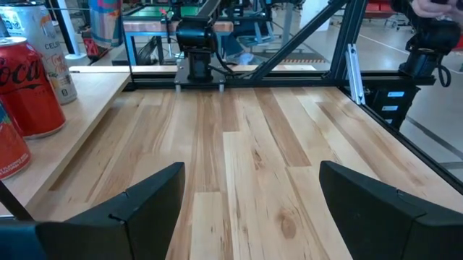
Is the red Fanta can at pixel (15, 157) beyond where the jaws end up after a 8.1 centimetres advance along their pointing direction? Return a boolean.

True

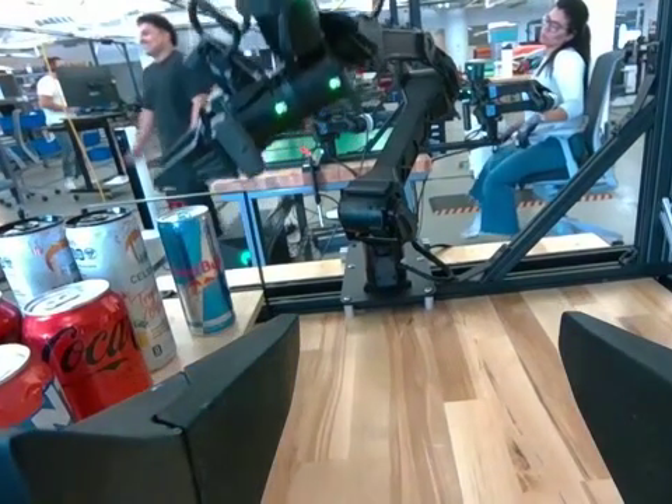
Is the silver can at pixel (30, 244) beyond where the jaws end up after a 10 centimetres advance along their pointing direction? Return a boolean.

True

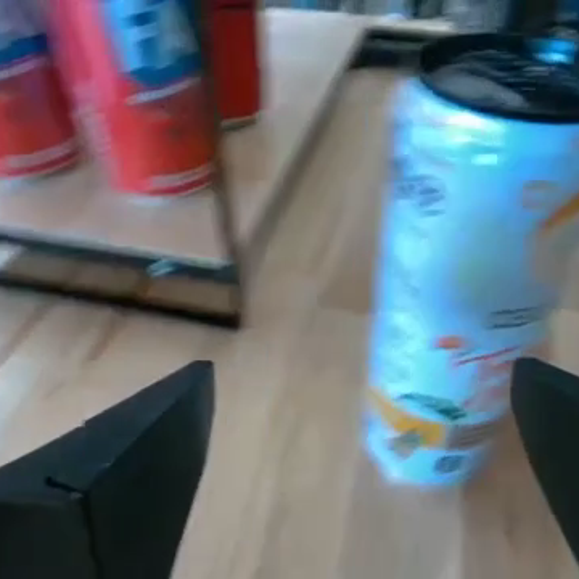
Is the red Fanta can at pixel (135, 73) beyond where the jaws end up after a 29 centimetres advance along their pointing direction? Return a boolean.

False

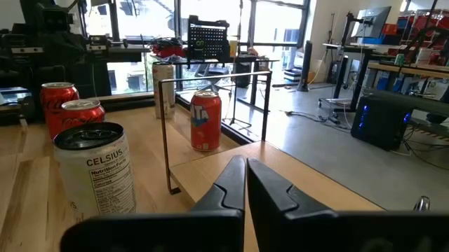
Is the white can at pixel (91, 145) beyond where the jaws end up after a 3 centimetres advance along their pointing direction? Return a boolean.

True

